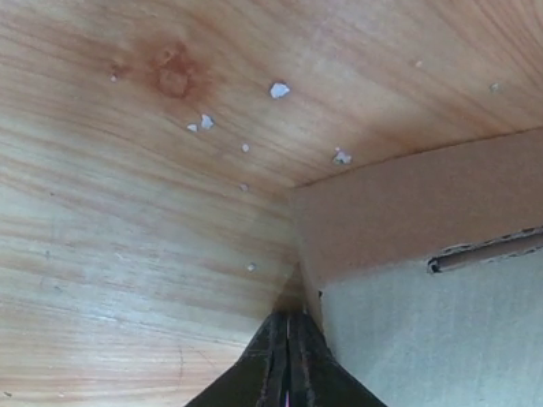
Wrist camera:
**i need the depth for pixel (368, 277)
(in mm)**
103 mm

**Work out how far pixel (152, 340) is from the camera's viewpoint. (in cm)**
14.4 cm

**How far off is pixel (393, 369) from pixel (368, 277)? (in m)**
0.028 m

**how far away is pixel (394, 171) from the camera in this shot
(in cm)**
12.0 cm

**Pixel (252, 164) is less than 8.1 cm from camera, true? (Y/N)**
N

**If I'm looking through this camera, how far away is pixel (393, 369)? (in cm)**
11.9 cm

